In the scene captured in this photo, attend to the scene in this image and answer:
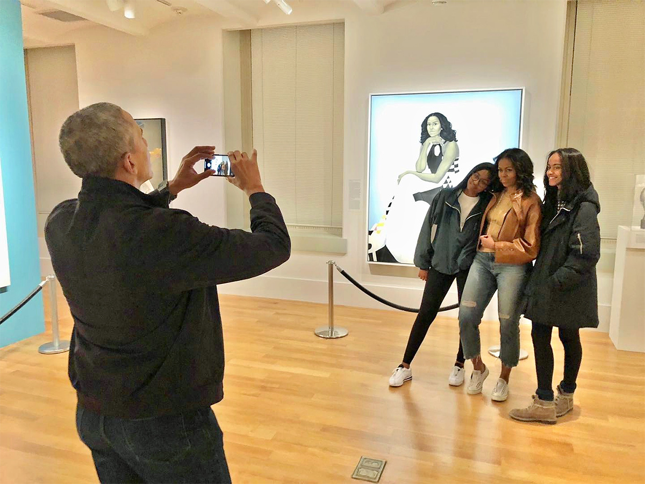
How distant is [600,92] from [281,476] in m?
4.66

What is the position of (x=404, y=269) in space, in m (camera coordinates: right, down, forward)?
(0.93, 0.31, 5.79)

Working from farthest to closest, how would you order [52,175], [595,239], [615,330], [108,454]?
[52,175], [615,330], [595,239], [108,454]

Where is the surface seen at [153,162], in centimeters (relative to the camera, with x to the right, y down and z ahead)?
(-219, -103, 665)

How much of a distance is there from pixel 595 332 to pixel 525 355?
115 cm

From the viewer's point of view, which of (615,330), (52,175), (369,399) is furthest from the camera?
(52,175)

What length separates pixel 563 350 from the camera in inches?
183

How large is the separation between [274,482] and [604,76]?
4809 millimetres

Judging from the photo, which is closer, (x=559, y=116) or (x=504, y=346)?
(x=504, y=346)

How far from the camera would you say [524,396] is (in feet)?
11.9

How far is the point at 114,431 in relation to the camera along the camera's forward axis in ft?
4.41

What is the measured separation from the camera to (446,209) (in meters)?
3.60

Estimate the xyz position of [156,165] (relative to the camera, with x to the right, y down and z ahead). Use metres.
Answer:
(-2.15, -0.99, 6.64)

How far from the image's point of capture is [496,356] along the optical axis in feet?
14.5

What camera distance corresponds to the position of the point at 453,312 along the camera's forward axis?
5543 millimetres

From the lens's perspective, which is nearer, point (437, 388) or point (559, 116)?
point (437, 388)

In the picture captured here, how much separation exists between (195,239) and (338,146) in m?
5.21

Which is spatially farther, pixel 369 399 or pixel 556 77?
pixel 556 77

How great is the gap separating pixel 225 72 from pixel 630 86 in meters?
4.40

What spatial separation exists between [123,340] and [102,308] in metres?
0.09

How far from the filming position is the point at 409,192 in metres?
5.51

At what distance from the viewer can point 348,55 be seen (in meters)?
5.64

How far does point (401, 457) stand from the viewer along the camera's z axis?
2.86m
